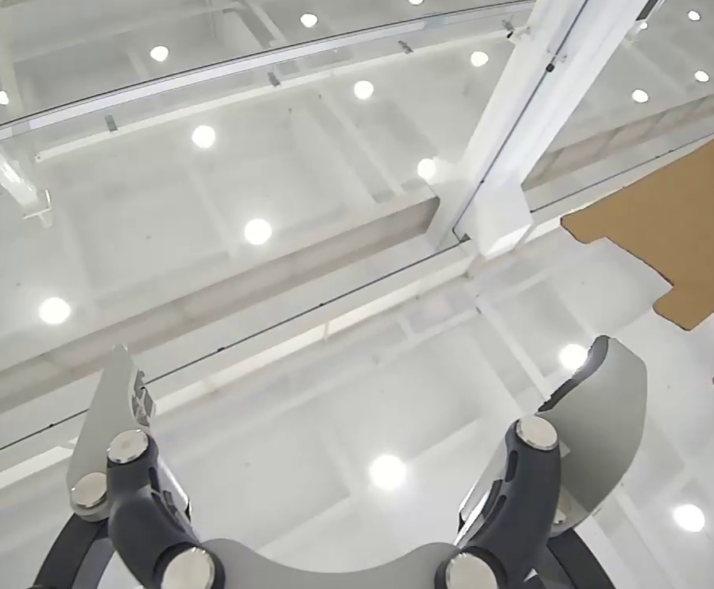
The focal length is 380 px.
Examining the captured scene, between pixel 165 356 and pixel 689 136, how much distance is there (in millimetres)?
6387

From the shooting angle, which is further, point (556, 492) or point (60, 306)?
point (60, 306)

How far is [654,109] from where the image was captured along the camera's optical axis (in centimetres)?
419.1

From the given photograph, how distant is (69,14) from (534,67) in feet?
15.024

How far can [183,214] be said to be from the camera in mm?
3705

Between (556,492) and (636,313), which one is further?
(636,313)

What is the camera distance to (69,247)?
11.060 feet

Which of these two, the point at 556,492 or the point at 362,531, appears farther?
the point at 362,531

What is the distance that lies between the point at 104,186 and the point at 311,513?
3.675m

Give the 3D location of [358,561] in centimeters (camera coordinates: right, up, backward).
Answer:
(-0.2, -217.0, -295.7)

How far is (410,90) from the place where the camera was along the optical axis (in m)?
4.574

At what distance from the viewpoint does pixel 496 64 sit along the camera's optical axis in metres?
4.619

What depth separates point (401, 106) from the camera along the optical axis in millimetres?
4470

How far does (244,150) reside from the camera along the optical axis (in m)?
4.109

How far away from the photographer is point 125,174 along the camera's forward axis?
3.797 meters

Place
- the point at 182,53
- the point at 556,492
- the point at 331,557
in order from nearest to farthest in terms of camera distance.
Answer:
the point at 556,492
the point at 331,557
the point at 182,53

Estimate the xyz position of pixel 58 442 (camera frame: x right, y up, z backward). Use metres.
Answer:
(-2.542, -1.246, -3.044)

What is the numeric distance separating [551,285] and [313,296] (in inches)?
95.16

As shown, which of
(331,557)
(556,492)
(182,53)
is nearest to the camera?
(556,492)

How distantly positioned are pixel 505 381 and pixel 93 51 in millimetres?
5316

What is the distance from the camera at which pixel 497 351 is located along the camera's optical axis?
3631 mm

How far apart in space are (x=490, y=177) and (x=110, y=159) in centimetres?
375.7

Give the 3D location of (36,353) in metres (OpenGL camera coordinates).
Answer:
(-2.671, -0.481, -3.012)
